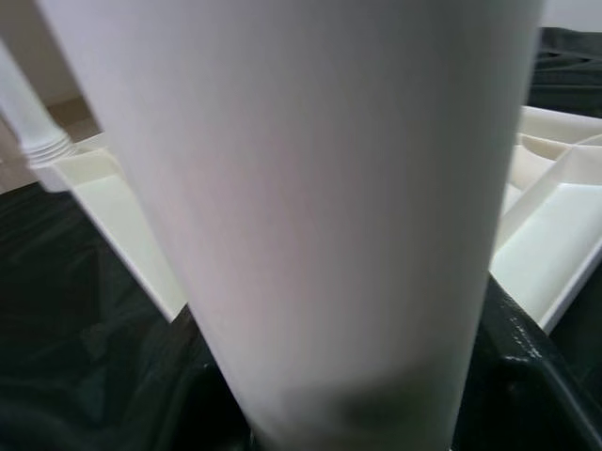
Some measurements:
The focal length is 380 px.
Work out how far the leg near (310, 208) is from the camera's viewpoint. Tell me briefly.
Somewhere near 4.9 centimeters.

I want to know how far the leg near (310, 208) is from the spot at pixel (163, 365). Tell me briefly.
Just about 3.6 centimeters.

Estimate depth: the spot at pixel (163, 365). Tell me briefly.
6.2 centimeters.

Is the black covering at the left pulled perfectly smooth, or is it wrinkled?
The black covering is wrinkled.

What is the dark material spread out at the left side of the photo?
It appears to be a black cloth or sheet covering the surface.

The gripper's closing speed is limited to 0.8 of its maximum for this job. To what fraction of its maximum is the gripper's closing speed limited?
0.8 of its maximum

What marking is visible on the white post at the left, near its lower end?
The post has raised rings around it near its lower end.

